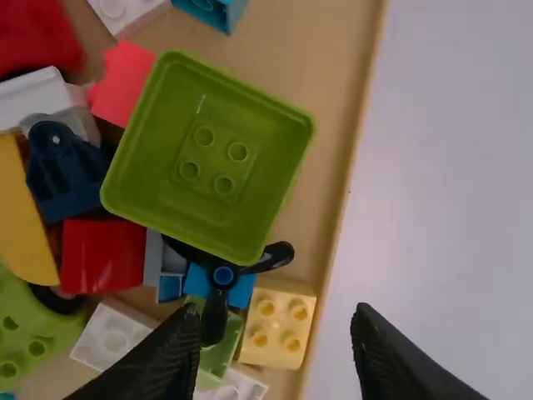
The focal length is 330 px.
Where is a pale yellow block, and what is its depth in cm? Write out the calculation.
Pixel: (279, 322)
Opposite edges: (267, 367), (289, 282)
Apparent size = sqrt((289 - 267)^2 + (367 - 282)^2) = 88 px
Actual size: about 4.4 cm
Depth = focal length * actual size / apparent size = 330 * 4.4 / 88 = 16.5 cm
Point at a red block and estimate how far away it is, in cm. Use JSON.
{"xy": [102, 256], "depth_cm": 14.1}
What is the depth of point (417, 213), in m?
0.183
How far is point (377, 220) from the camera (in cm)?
18.1
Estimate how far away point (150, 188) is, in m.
0.136
